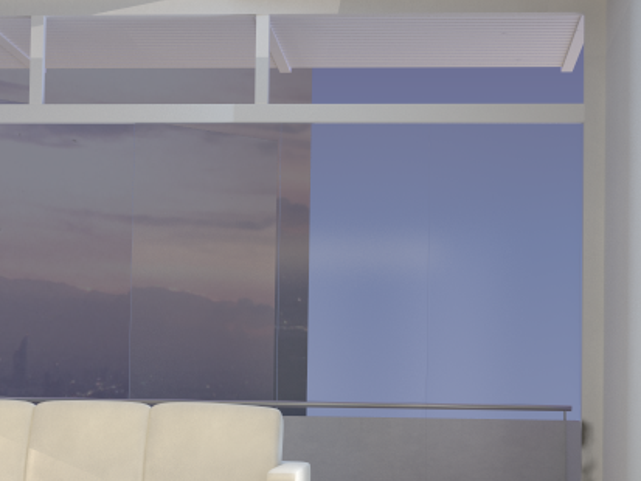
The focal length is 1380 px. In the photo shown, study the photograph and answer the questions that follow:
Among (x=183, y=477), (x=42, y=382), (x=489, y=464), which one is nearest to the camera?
(x=183, y=477)

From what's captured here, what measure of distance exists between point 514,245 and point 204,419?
3204 millimetres

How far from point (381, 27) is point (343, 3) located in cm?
48

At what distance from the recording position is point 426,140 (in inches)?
363

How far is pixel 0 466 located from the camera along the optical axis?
656 cm

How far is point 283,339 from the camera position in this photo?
30.0 ft

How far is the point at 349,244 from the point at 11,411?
3119 mm

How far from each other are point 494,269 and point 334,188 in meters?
1.19

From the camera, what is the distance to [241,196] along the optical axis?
9.28 m

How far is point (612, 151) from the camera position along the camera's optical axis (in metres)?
8.65

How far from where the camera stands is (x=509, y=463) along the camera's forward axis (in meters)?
8.91

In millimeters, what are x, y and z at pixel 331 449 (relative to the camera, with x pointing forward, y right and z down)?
(9020, 72, 1379)

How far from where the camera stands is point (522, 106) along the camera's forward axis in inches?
361

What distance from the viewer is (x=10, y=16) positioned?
9.55 metres

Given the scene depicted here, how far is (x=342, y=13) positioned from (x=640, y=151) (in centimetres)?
267

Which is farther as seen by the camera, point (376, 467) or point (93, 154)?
point (93, 154)

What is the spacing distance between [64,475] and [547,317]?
3.73 metres

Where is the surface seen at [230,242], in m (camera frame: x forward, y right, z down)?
(9.25, -0.60, 0.02)

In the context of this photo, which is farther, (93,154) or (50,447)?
(93,154)

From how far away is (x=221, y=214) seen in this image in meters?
9.28

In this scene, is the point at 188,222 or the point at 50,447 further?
the point at 188,222

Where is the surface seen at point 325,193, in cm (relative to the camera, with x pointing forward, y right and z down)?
(924, 3, -31)

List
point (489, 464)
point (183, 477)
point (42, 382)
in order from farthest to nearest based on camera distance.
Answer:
point (42, 382), point (489, 464), point (183, 477)
